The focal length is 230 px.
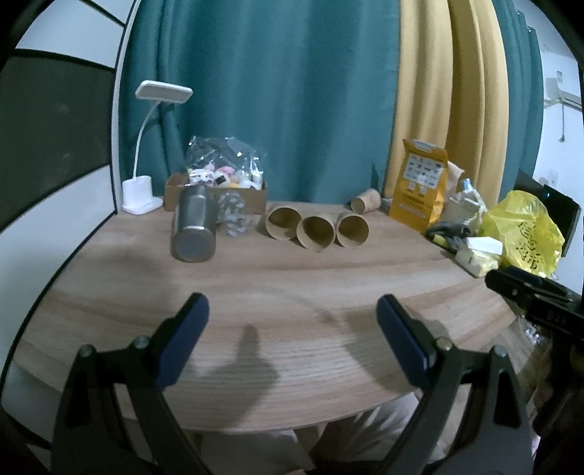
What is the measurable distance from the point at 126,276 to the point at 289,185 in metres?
0.533

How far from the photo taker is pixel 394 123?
64.4 cm

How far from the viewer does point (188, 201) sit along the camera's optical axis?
1.198 ft

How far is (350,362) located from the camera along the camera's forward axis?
0.722ft

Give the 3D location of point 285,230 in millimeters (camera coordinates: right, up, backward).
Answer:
(-12, 14, -486)

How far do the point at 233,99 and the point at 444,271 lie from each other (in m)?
0.667

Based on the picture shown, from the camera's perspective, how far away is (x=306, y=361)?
0.713ft

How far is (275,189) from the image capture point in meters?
0.683

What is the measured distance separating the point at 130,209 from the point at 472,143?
1125mm

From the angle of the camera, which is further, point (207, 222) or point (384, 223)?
point (384, 223)

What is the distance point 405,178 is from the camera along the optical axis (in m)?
0.608

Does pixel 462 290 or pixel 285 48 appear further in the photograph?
pixel 285 48

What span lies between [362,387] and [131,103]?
73.2cm

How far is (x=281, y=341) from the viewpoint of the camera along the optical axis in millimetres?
239

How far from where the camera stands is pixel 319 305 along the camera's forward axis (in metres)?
0.303

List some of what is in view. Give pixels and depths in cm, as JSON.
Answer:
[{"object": "steel bottle", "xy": [194, 228], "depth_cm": 31.6}, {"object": "white lamp", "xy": [137, 192], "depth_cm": 46.8}]

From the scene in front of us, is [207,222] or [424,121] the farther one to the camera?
[424,121]

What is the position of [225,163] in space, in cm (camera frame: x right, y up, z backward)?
(-16.7, 18.8, -53.8)
